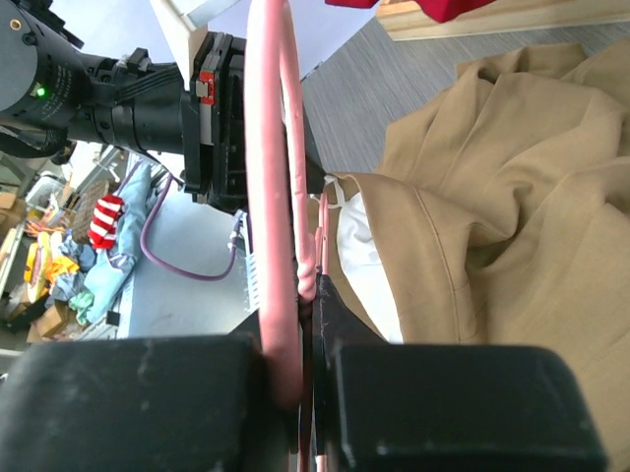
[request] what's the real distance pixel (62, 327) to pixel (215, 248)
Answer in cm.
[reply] 294.7 centimetres
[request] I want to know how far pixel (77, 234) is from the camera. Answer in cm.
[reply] 167.4 centimetres
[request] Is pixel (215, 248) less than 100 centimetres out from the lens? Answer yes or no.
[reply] yes
